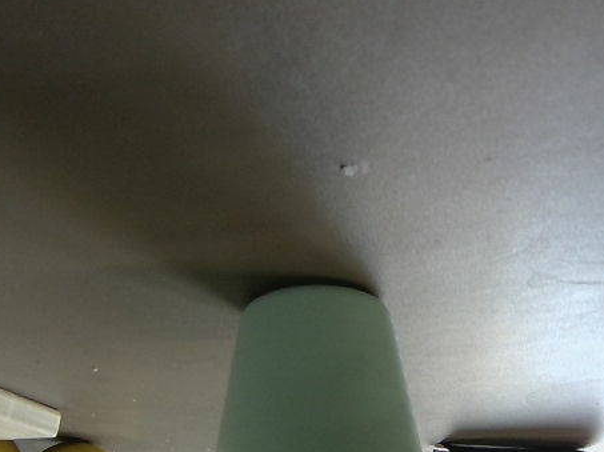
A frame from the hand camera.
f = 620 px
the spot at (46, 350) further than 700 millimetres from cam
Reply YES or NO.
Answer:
NO
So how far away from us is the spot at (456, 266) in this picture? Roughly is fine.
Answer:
204 millimetres
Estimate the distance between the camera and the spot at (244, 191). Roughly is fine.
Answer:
165 millimetres
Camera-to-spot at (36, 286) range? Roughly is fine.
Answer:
221 millimetres
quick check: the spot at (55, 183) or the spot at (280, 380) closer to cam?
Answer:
the spot at (55, 183)
